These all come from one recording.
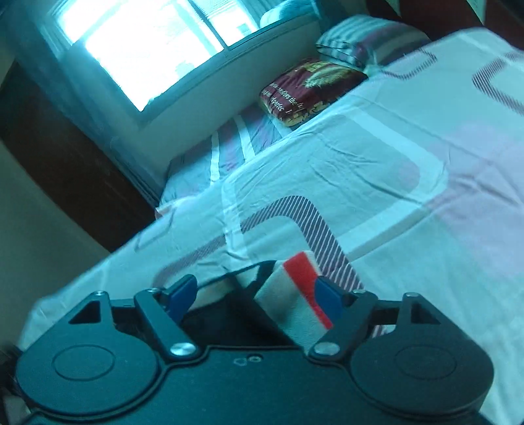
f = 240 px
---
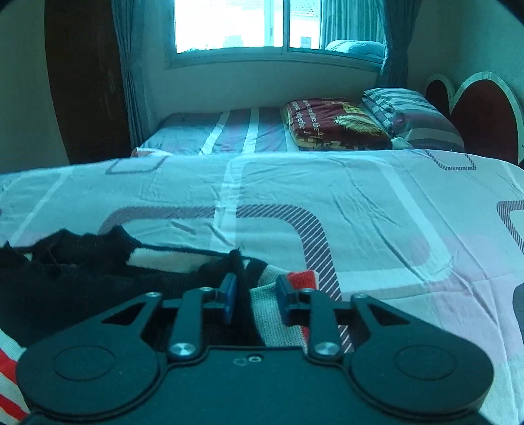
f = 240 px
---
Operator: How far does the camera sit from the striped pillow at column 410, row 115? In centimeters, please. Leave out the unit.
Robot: 98.9
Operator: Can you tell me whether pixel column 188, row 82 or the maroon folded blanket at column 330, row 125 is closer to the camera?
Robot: maroon folded blanket at column 330, row 125
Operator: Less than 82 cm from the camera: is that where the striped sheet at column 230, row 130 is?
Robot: no
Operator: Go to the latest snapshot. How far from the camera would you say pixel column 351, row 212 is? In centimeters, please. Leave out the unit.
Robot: 26.4
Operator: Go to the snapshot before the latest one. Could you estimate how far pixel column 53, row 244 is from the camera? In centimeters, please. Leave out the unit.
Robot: 165.8
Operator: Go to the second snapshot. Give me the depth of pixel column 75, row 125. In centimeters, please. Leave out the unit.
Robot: 161.4
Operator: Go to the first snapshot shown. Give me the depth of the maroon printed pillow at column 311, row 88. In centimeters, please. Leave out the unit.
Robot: 98.7
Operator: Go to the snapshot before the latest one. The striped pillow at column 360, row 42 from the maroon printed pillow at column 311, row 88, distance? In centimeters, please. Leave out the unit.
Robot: 39.1
